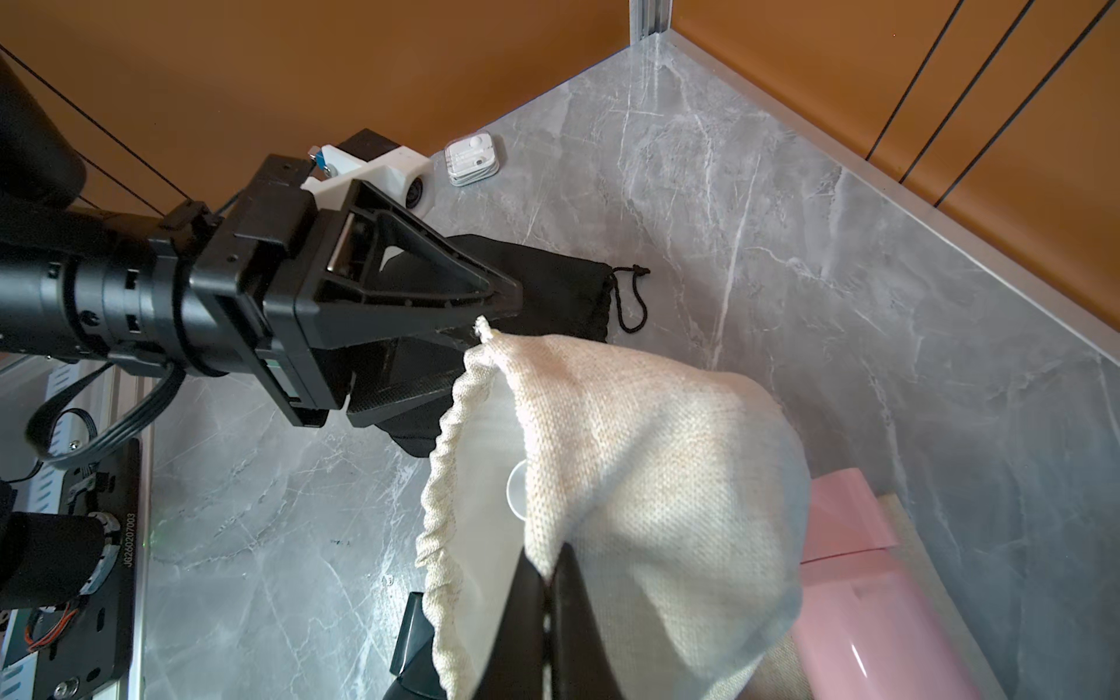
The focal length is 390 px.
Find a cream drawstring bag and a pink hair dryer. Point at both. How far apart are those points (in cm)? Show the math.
Cream drawstring bag: at (667, 477), depth ≈ 9.8 cm
Pink hair dryer: at (869, 635), depth ≈ 17.7 cm
Gap across the image ≈ 14.8 cm
Depth gap = 17.7 − 9.8 = 7.9 cm
Distance = √(gap across the image² + depth gap²) = √(14.8² + 7.9²) = 16.8 cm
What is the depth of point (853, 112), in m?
0.381
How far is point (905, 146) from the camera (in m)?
0.355
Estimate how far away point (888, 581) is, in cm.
18.6
